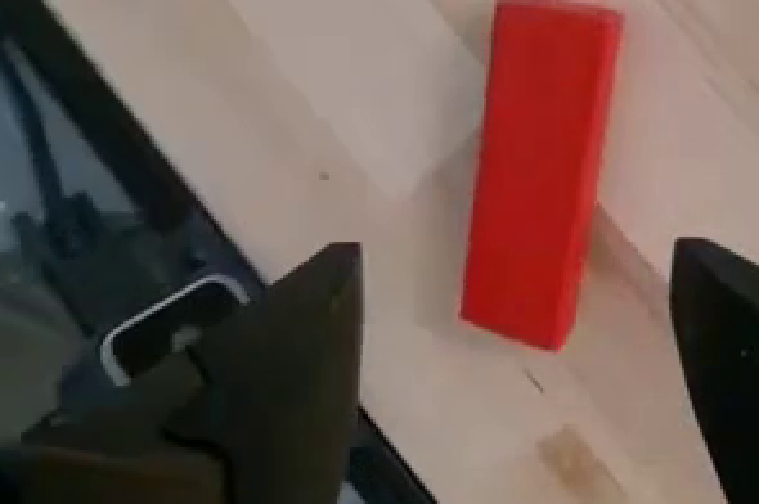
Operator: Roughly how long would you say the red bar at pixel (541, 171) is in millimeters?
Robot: 76 mm
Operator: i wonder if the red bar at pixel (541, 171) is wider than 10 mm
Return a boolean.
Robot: True
